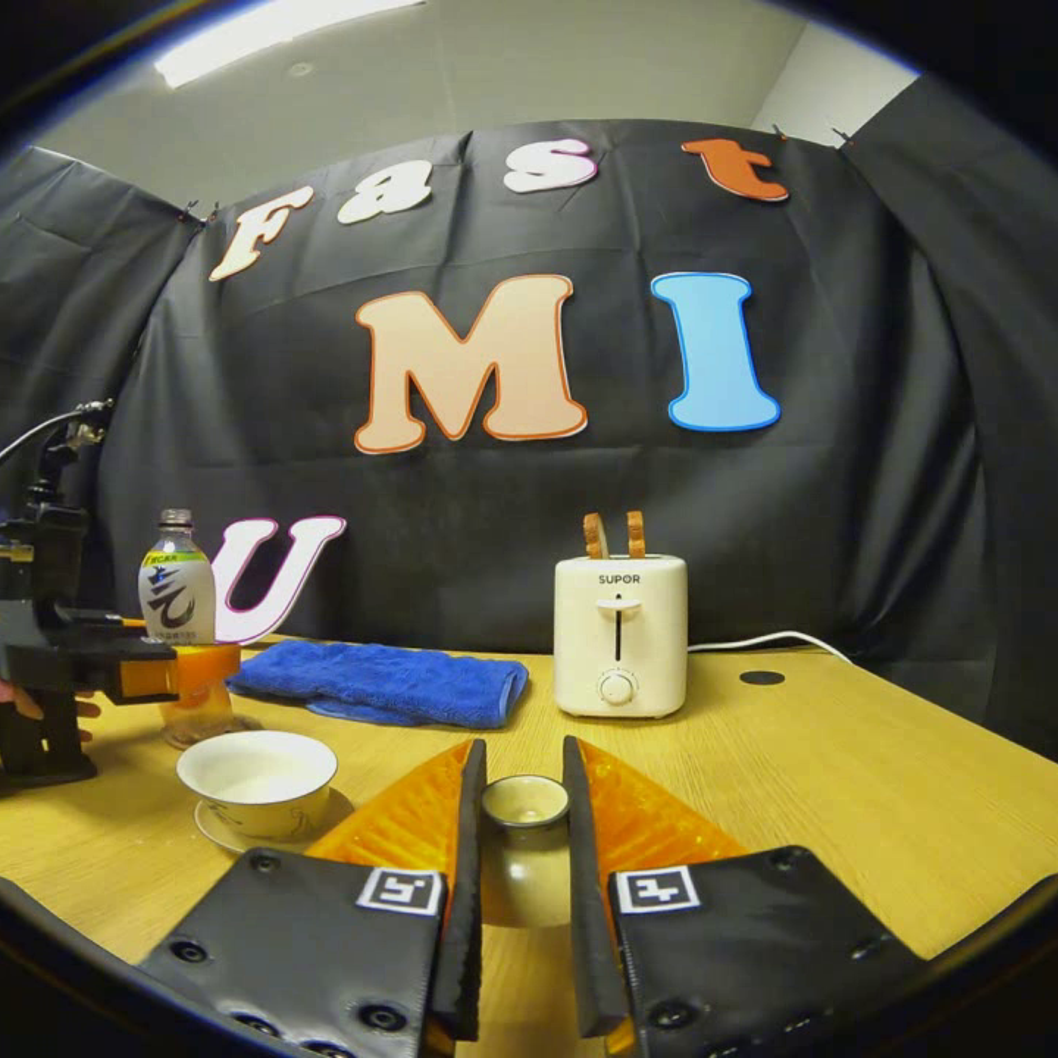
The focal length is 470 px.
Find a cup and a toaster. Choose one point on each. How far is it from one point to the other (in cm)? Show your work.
Cup: at (256, 773), depth ~ 20.4 cm
Toaster: at (622, 597), depth ~ 41.2 cm
Gap in the image plane ~ 25.2 cm
Depth gap = 41.2 - 20.4 = 20.8 cm
Distance = sqrt(gap in the image plane**2 + depth gap**2) = sqrt(25.2**2 + 20.8**2) = 32.7 cm
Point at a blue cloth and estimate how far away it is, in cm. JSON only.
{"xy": [360, 681], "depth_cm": 46.1}
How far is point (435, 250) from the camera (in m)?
0.749
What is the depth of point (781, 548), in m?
0.604
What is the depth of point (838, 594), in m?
0.583
